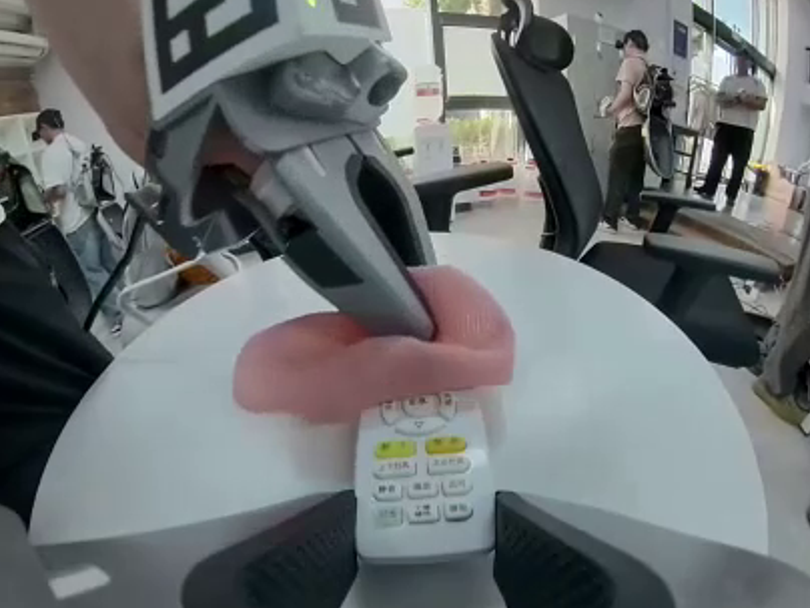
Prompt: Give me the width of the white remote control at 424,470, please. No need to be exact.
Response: A gripper closing on the white remote control at 424,470 needs an opening of about 5 centimetres.

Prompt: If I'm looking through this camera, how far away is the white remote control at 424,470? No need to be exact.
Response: The depth of the white remote control at 424,470 is 10 centimetres.

